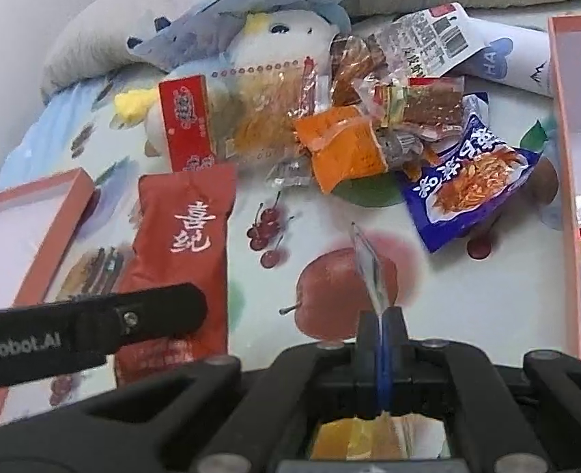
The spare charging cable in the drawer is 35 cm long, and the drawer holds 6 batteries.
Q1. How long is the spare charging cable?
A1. The spare charging cable is 35 cm long.

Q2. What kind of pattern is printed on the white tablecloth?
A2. A fruit print

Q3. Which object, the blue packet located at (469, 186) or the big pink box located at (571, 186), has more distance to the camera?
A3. The blue packet.

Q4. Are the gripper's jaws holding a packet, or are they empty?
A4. The gripper's jaws are empty.

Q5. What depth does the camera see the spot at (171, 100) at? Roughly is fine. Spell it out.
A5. Forty-eight centimetres.

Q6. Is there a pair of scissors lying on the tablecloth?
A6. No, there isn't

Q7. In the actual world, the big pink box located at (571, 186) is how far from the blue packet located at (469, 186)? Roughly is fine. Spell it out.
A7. Fifteen centimetres.

